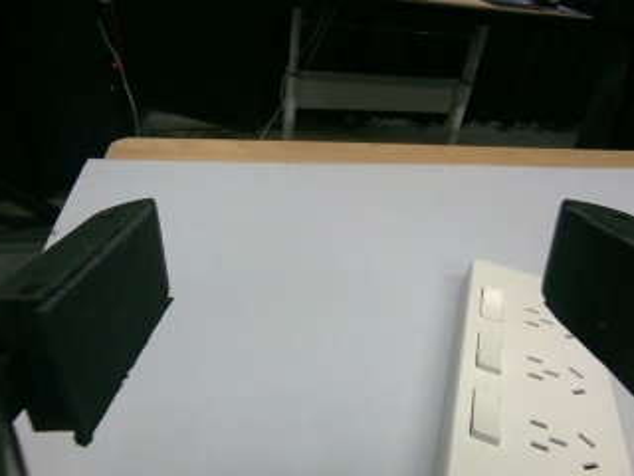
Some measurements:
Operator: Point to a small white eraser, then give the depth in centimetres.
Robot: There isn't a small white eraser in this view.
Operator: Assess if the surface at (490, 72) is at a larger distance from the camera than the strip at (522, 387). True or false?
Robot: true
